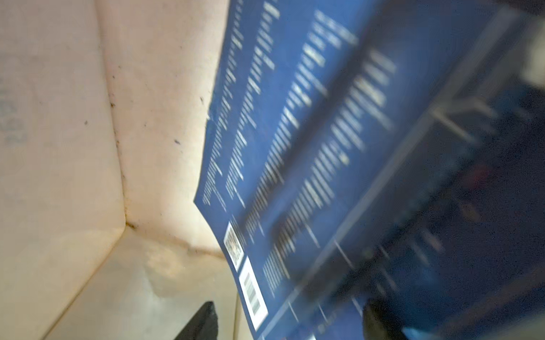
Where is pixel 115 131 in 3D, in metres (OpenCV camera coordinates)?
(-0.108, -0.024, 0.175)

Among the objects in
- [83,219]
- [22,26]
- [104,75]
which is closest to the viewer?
[22,26]

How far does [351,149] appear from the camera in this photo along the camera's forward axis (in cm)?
8.5

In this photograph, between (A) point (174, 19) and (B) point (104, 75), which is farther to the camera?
(B) point (104, 75)

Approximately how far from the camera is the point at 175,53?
0.137 m

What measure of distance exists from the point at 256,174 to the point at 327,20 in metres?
0.073

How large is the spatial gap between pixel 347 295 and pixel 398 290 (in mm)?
23

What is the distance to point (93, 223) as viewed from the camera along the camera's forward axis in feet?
0.609

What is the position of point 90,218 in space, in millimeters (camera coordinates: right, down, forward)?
(-131, 33, 182)

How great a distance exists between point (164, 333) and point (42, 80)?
167 millimetres

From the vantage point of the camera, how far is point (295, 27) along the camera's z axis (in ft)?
0.289

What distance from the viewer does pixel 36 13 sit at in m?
0.115

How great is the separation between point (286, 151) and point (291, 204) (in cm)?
2.3

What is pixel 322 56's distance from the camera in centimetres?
8.3

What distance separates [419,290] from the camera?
3.05 inches

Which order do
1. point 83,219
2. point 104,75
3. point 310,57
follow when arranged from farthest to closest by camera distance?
point 83,219 → point 104,75 → point 310,57

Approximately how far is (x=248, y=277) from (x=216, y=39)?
0.424 ft

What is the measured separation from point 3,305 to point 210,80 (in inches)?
6.28

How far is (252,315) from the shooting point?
0.157 metres

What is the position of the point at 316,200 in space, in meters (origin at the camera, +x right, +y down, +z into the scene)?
(0.019, 0.012, 0.101)

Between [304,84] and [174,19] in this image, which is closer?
[304,84]

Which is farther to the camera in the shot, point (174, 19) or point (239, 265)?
point (239, 265)

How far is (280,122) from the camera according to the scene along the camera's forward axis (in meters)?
0.105
